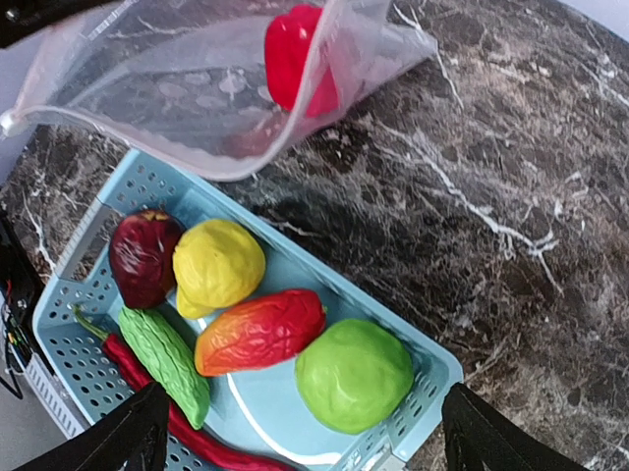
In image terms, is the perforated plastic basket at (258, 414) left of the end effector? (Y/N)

Y

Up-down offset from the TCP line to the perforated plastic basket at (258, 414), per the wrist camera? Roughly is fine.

Down by 157 mm

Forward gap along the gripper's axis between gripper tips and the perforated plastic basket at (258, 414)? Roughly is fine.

About 102 mm

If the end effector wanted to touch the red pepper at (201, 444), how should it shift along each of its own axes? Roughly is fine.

Left by 88 mm; down by 175 mm; forward by 77 mm

